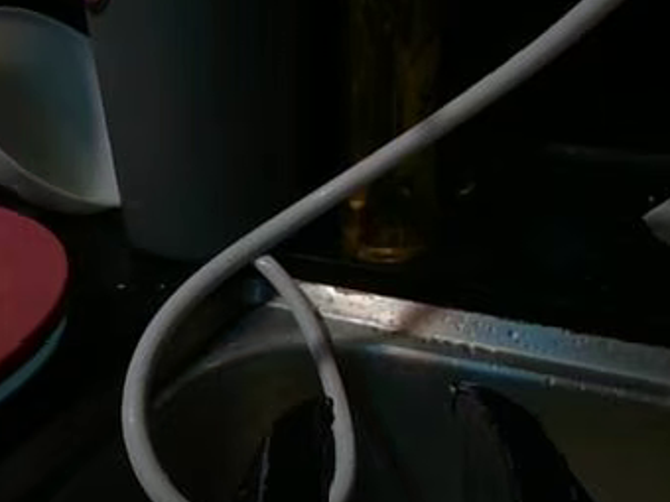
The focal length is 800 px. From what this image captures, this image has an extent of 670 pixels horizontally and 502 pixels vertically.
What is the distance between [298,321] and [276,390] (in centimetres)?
4.0

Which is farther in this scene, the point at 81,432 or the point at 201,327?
the point at 201,327

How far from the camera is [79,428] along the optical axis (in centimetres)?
33.4

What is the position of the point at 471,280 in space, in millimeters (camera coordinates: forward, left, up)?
(444, -78, -17)

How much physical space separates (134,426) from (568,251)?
0.892 ft

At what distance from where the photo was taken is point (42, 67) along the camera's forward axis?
0.546m

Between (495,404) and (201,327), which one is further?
(201,327)

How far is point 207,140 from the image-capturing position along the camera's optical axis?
0.425 metres

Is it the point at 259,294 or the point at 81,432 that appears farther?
the point at 259,294

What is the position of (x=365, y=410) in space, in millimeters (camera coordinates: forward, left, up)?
(441, -18, -90)

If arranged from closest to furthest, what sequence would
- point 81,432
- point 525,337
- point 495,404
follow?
point 495,404, point 81,432, point 525,337

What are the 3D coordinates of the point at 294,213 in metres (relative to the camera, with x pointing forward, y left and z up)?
(0.376, 0.019, 0.018)

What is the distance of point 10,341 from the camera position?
0.321 metres

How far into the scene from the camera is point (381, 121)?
1.381 feet

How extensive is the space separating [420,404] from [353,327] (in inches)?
2.20

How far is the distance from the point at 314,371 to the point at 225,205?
0.104m

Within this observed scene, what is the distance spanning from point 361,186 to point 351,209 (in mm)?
88

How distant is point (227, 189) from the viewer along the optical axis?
439mm

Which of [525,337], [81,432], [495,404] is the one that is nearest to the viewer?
[495,404]

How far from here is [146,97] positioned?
1.378 ft

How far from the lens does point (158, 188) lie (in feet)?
1.449

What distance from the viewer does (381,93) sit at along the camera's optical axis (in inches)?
16.36

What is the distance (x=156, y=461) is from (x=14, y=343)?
75 millimetres
